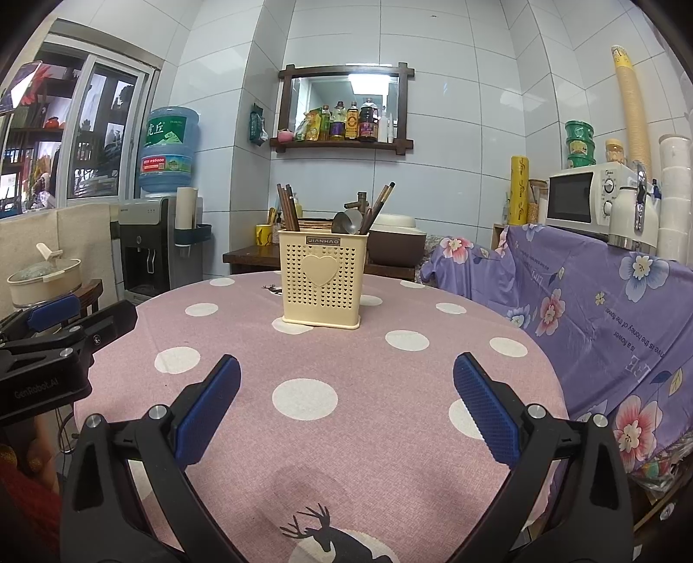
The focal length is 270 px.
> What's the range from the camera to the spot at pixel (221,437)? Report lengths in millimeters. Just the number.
190
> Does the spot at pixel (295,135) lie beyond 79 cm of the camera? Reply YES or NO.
YES
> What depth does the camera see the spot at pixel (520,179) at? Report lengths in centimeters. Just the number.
103.2
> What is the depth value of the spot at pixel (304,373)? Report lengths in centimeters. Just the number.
30.7
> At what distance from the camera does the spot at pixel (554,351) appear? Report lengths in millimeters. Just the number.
582
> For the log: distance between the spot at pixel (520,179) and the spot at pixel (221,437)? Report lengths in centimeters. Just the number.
142.4
